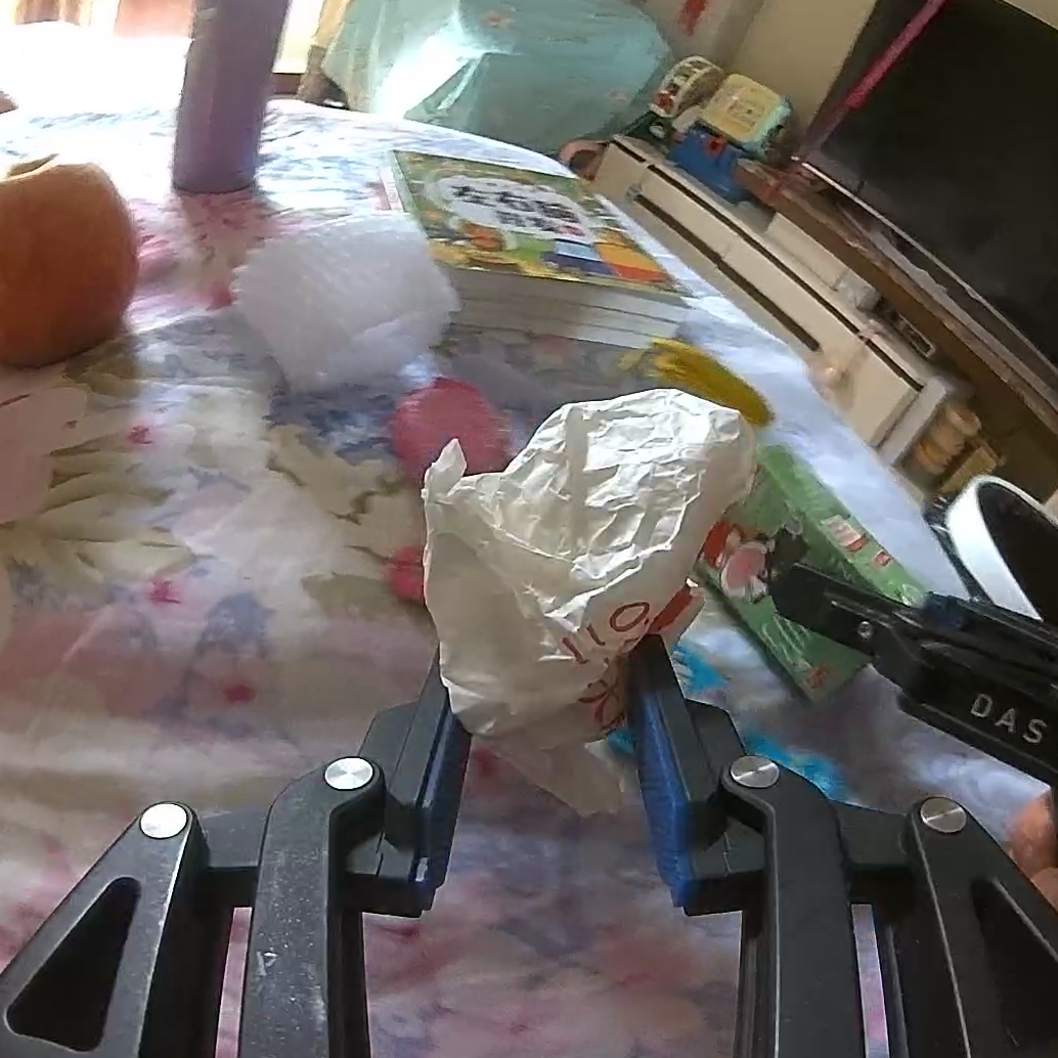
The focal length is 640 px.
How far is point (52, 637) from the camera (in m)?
0.13
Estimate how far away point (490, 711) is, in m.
0.10
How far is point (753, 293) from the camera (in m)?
1.36
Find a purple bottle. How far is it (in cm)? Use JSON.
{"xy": [237, 100], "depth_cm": 28.6}
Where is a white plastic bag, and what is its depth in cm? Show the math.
Position in the image: (556, 558)
Edges: (426, 515), (662, 613)
Apparent span = √((662 - 426)² + (613 - 515)²) = 256 px
True span ≈ 4.3 cm
Distance from the camera = focal length × true span / apparent span = 640 × 4.3 / 256 = 10.8 cm
